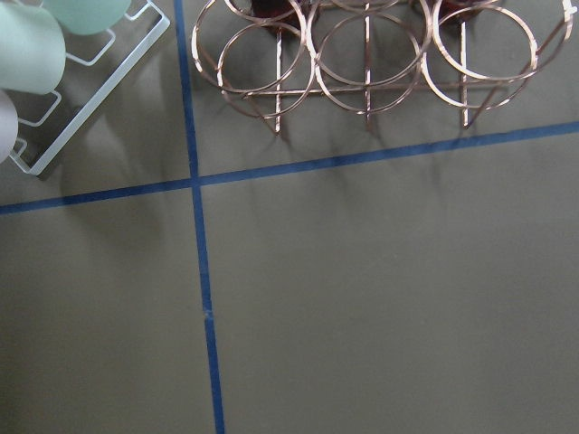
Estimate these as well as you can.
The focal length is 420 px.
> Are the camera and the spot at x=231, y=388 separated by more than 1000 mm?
no
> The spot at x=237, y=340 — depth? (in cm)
41 cm
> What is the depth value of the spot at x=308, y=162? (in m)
0.41 m
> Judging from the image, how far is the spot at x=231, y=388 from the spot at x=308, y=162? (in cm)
23 cm
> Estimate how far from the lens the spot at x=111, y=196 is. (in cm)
45 cm
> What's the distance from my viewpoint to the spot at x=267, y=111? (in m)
0.42 m
